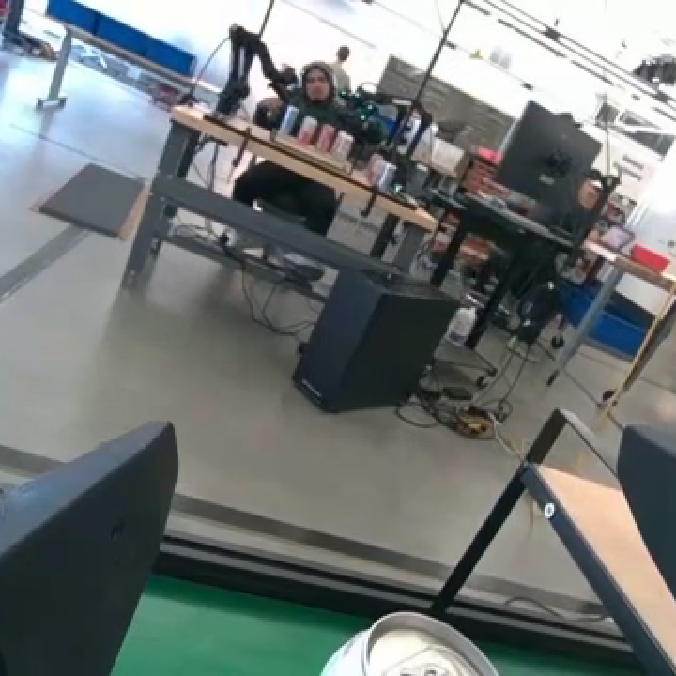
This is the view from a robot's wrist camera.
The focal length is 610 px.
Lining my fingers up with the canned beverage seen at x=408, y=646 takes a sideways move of 27 millimeters right.
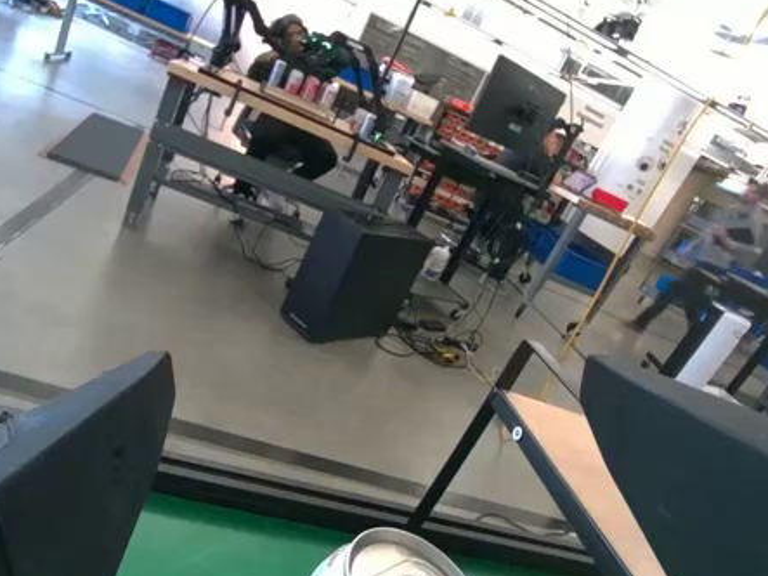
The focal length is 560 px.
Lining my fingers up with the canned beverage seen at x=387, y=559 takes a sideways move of 27 millimeters right.
